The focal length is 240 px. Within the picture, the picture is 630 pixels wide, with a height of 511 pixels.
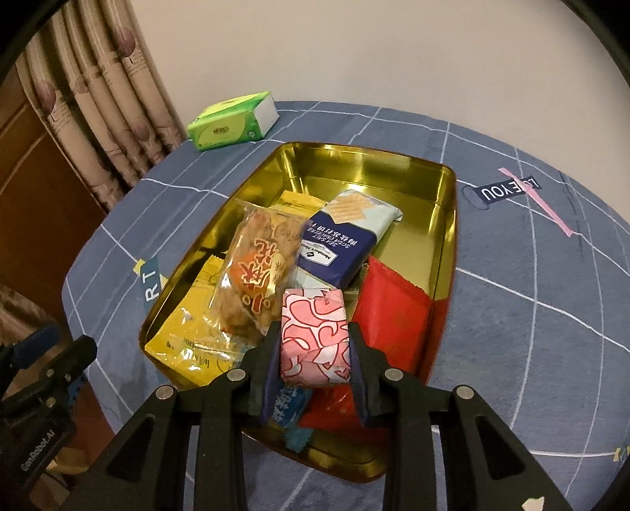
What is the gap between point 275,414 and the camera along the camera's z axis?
10.2 cm

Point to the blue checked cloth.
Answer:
(532, 275)

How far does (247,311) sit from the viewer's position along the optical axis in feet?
0.412

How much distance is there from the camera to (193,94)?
535mm

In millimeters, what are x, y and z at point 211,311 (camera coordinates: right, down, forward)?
(-61, 26, 135)

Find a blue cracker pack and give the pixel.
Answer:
(339, 252)

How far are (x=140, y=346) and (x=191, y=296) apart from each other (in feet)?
0.180

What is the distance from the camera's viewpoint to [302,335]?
10.6cm

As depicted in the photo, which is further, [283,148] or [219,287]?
[283,148]

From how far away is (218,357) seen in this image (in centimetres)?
12.6

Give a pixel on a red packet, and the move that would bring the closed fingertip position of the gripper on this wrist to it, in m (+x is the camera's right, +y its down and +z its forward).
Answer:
(394, 315), offset (0.046, -0.009, 0.005)

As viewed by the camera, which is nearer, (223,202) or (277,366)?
(277,366)

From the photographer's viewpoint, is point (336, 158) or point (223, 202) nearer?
point (336, 158)

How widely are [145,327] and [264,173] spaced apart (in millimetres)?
173

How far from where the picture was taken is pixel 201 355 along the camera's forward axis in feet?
0.414

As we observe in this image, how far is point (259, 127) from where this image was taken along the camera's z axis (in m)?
0.325

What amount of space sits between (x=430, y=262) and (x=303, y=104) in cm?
41.2

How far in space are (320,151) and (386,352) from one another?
0.645 feet

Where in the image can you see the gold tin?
(447, 220)

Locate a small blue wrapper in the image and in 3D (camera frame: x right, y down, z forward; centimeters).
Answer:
(289, 405), at (-1.2, 6.8, 10.6)

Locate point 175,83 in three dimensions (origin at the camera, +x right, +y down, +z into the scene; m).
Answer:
(-0.447, -0.595, 0.519)

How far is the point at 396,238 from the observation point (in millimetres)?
202
